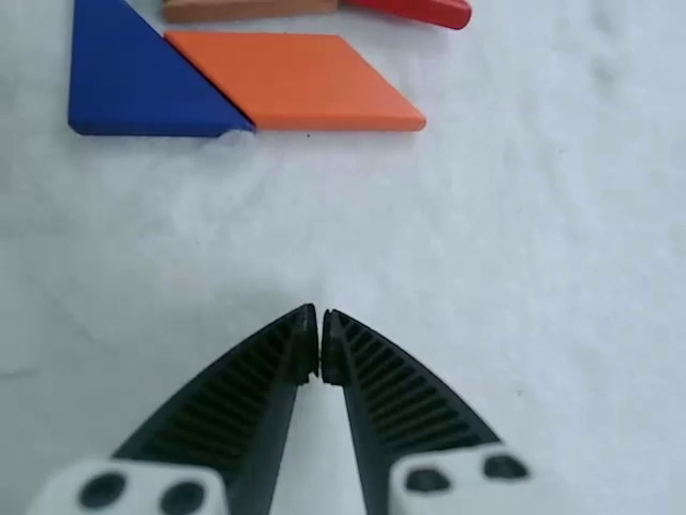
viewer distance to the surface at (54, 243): 5.1 in.
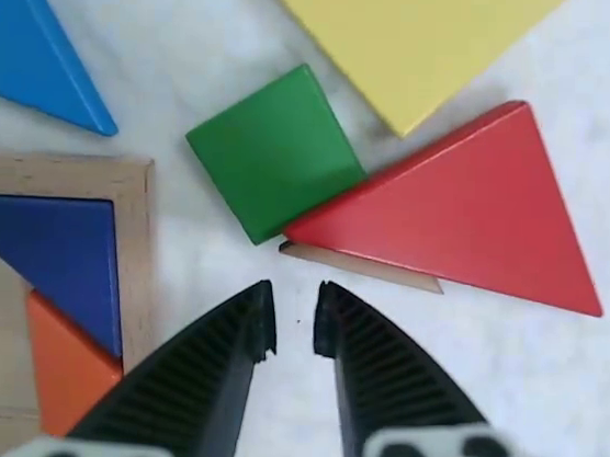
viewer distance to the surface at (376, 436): 3.1 in.
